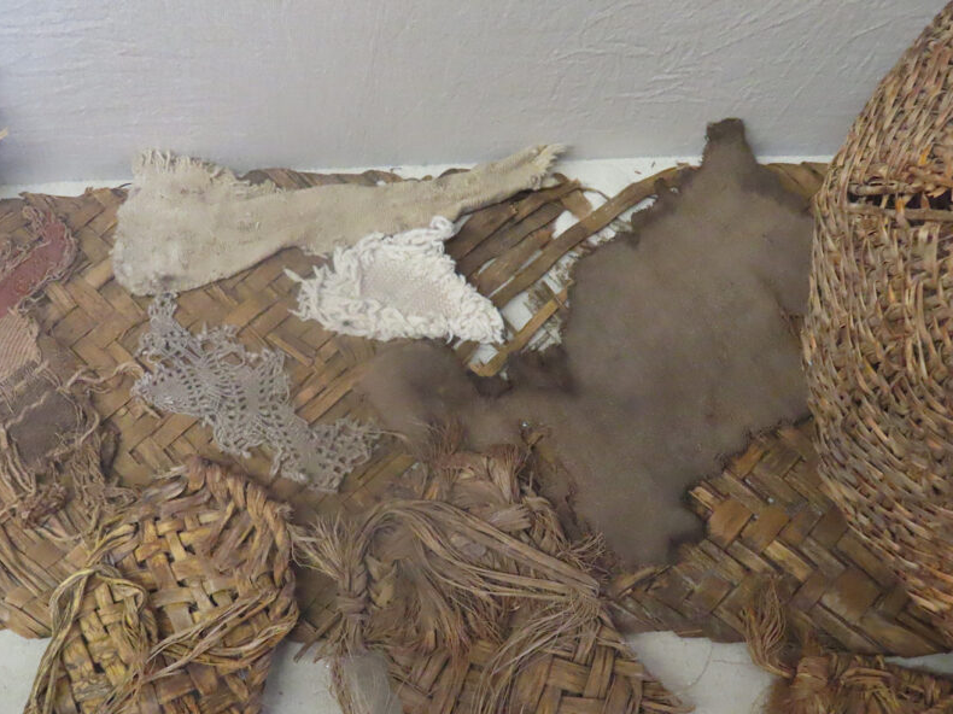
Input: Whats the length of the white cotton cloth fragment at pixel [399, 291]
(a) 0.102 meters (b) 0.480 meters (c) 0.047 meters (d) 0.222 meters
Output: (a)
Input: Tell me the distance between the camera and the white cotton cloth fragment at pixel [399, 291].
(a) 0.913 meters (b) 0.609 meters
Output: (b)
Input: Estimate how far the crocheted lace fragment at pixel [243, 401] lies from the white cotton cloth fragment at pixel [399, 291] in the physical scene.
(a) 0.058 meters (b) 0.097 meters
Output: (b)
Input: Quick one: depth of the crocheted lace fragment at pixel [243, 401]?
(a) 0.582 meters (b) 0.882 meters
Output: (a)
